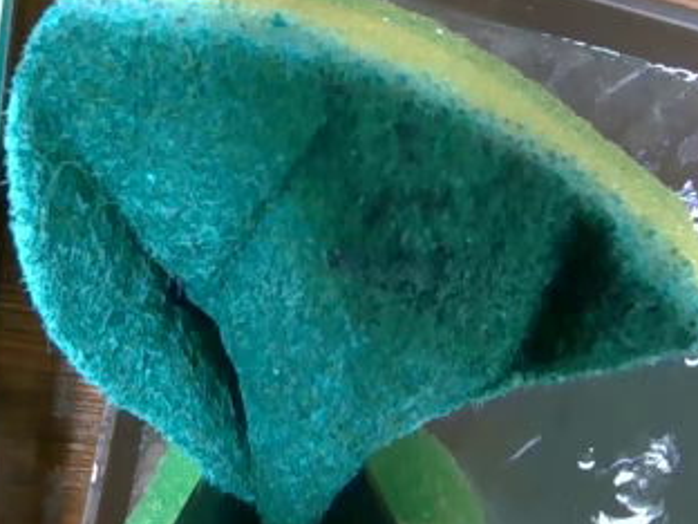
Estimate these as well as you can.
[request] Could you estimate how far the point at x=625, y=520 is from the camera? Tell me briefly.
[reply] The point at x=625, y=520 is at a depth of 26.4cm.
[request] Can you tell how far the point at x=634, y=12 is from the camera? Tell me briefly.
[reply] The distance from the camera to the point at x=634, y=12 is 20.1cm.
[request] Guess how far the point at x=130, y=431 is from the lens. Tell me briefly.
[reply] Looking through the camera, the point at x=130, y=431 is about 21.3cm away.
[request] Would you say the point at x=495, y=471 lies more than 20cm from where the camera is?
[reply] yep
